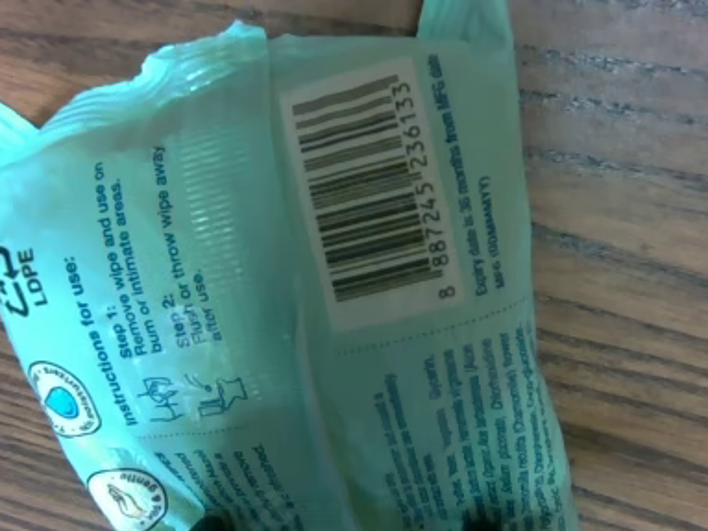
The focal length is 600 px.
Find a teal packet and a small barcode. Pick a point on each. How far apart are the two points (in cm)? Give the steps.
Teal packet: pixel (246, 234), depth ≈ 8.1 cm
Small barcode: pixel (357, 126), depth ≈ 7.8 cm
Gap across the image ≈ 2.0 cm
Depth gap = 8.1 - 7.8 = 0.3 cm
Total distance = √(gap across the image² + depth gap²) = √(2.0² + 0.3²) = 2.0 cm
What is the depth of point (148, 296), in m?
0.084
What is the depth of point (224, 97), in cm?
8.1
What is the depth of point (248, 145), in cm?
7.9
